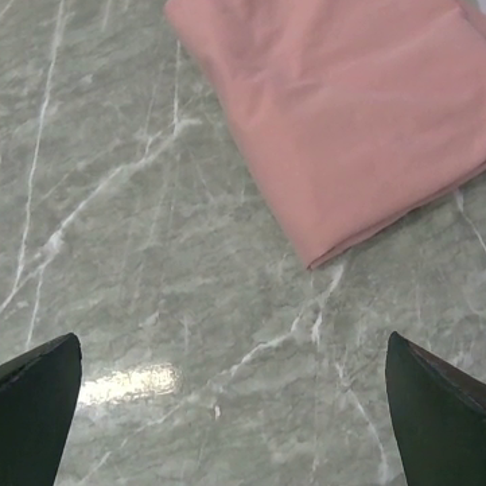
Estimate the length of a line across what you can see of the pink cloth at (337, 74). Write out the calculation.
Real size: about 20.4 cm
Opposite edges: (233, 132), (467, 4)
Size in the image = sqrt((467 - 233)^2 + (132 - 4)^2) = 267 px
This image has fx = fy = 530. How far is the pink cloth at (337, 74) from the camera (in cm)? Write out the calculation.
Distance from the camera = focal length * real size / size in the image = 530 * 20.4 / 267 = 40.5 cm
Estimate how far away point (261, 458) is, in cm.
36.4
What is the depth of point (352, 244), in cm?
36.9
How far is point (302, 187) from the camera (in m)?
0.359
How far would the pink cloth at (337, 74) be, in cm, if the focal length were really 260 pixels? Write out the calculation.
Distance from the camera = focal length * real size / size in the image = 260 * 20.4 / 267 = 19.9 cm
